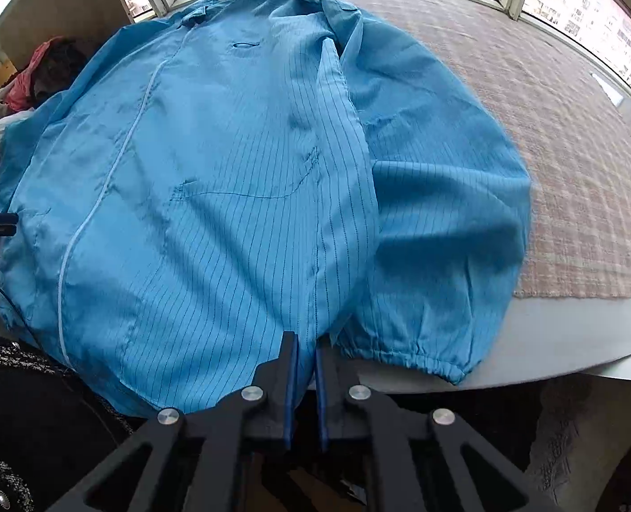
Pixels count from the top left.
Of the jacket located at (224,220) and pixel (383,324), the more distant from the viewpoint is the jacket located at (224,220).
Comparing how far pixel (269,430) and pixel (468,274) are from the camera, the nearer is pixel (269,430).
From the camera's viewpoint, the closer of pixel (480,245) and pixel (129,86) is pixel (480,245).
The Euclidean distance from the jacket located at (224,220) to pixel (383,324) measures 0.135 meters.
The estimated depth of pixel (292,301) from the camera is 0.173 meters.
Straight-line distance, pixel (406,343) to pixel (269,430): 0.118 meters.
